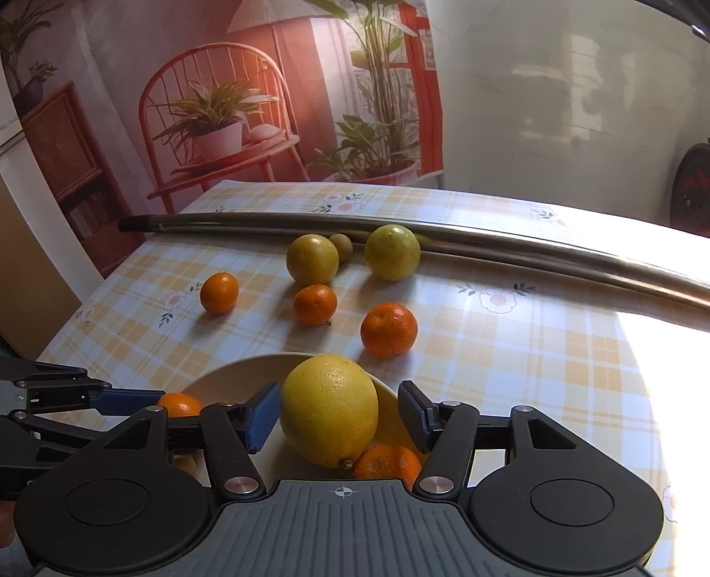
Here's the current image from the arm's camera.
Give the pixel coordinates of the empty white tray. I can't spot any empty white tray.
